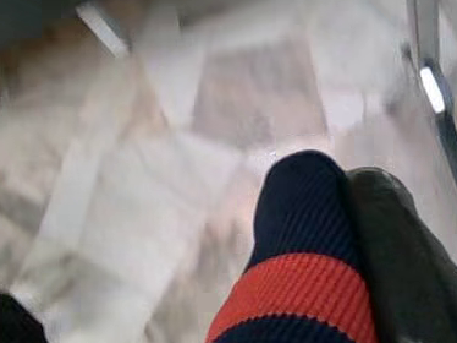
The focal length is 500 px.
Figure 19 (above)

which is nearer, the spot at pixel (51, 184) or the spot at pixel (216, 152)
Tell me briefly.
The nearer one is the spot at pixel (216, 152).

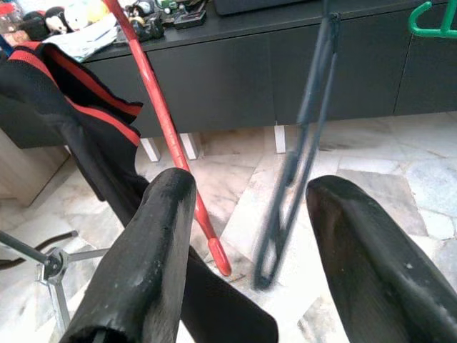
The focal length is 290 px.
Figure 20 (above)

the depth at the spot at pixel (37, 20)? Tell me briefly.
Somewhere near 1142 millimetres.

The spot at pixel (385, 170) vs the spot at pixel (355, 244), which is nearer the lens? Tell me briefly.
The spot at pixel (355, 244) is the nearer one.

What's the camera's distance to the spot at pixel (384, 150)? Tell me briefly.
I'd estimate 1113 millimetres.

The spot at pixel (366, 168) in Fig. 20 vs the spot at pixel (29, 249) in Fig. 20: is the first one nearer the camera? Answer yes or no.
No

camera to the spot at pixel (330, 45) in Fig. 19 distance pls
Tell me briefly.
The spot at pixel (330, 45) in Fig. 19 sits about 966 millimetres away.

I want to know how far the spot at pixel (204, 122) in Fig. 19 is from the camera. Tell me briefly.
Looks like 1010 millimetres.

